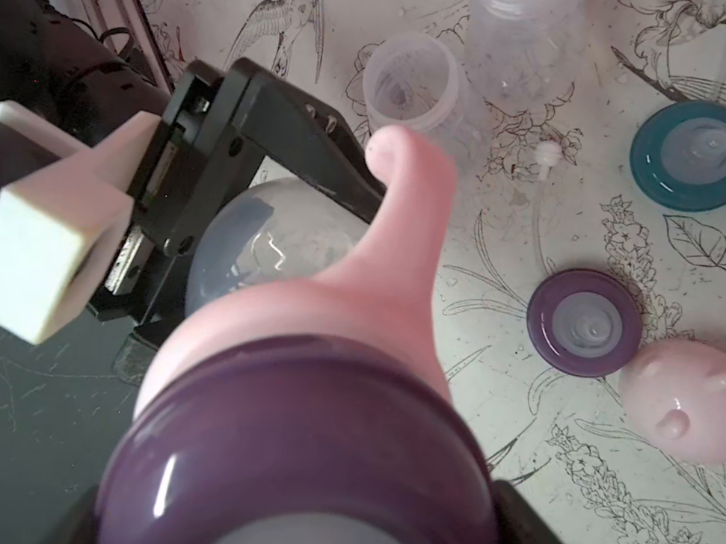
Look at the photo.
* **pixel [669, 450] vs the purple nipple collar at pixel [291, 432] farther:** Pixel [669, 450].
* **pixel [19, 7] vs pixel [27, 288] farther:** Pixel [19, 7].
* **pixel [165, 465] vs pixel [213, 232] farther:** Pixel [213, 232].
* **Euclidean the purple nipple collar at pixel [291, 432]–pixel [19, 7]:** 7.1 in.
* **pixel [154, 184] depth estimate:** 6.7 in.
